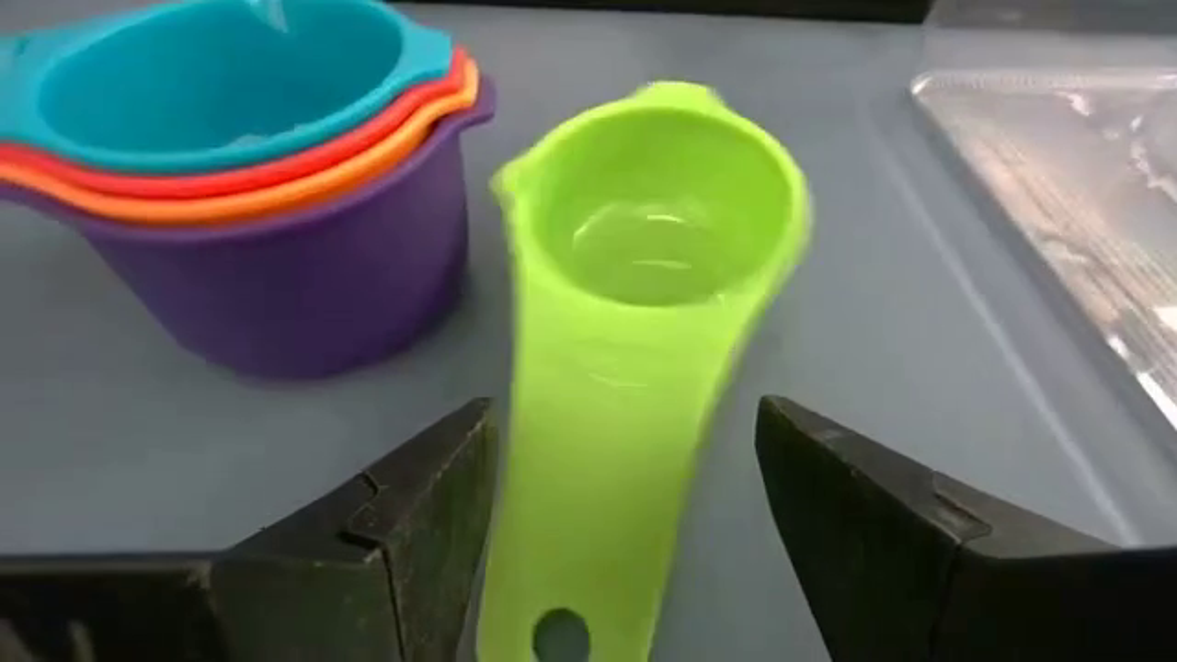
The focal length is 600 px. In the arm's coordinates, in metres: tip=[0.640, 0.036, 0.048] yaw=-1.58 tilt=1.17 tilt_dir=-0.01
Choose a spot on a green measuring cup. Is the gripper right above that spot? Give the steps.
Green measuring cup: at (655, 219)
Going straight down, the gripper lands at: (641, 445)
Offset right in the image ≈ 0.008 m
Offset up in the image ≈ 0.073 m
Image right, in the arm's axes = (cos(yaw), sin(yaw)) = (cos(-1.58), sin(-1.58)) = (-0.009, -1.000)
Image up, in the arm's axes = (-sin(yaw), cos(yaw)) = (1.000, -0.009)
Move = offset right · image right + offset up · image up = 0.008 · (-0.009, -1.000) + 0.073 · (1.000, -0.009) = (0.073, -0.009) m
New position = tip + move = (0.640, 0.036) + (0.073, -0.009) = (0.713, 0.027) m
Length of the move = √(0.073² + (-0.009)²) = 0.074 m
Lined up (within 0.02 m)? 0.074 ≥ 0.02, so no
